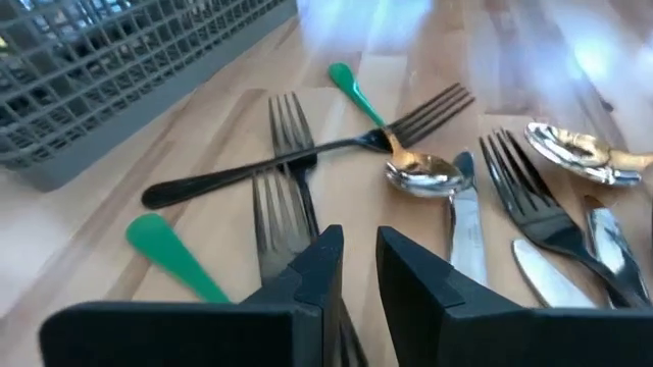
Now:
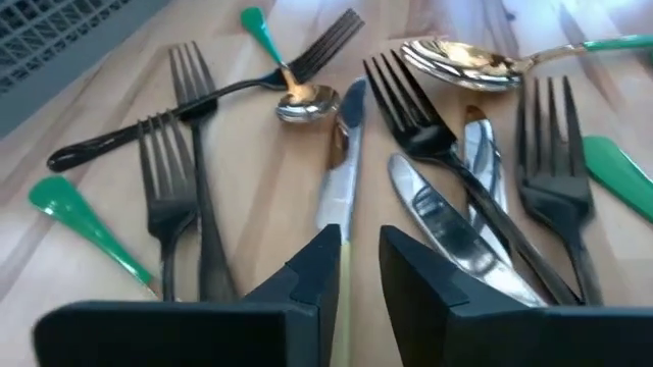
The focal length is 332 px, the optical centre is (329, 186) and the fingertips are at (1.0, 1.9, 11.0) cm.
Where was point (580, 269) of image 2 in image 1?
out of view
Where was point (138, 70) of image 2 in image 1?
[226, 112]
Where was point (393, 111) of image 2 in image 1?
[511, 193]
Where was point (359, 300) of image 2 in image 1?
out of view
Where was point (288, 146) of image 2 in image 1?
[399, 215]
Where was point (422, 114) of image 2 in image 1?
[542, 200]
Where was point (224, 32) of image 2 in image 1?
[312, 83]
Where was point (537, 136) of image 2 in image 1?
out of view
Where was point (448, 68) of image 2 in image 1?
[564, 156]
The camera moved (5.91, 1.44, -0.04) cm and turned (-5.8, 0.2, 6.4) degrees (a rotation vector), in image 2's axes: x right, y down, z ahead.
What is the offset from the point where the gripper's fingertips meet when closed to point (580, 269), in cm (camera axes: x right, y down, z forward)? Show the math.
In image 1: out of view, so can't triangulate
Depth ≈ 11.2 cm
Right of the camera ≈ 8.6 cm
Down from the camera ≈ 2.9 cm
From the fingertips = (right, down, depth) - fingertips = (8.6, 2.9, 11.2) - (1.0, 1.9, 11.0) = (7.6, 1.0, 0.2) cm
Between the fingers? no
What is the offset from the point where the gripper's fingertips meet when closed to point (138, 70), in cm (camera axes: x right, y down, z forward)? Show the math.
In image 1: (226, 112)
Lens distortion: small
With the camera's turn undone = (226, 112) rotated by (5.8, -0.2, -6.4) degrees = (212, 88)
Disparity in x = 212 - 138 = 74 px
Pixels from centre = 212 - 329 = -117 px
Depth = (focal length * move right - pixels from centre * move ahead) / disparity = (332 * 5.91 - (-117) * (-0.04)) / 74 = (1962.12 - 4.68) / 74 = 1957.44 / 74 = 26.5 cm
Right of the camera ≈ -15.5 cm
Down from the camera ≈ -9.4 cm
From the fingertips = (right, down, depth) - fingertips = (-15.5, -9.4, 26.5) - (1.0, 1.9, 11.0) = (-16.5, -11.3, 15.5) cm
Between the fingers? no
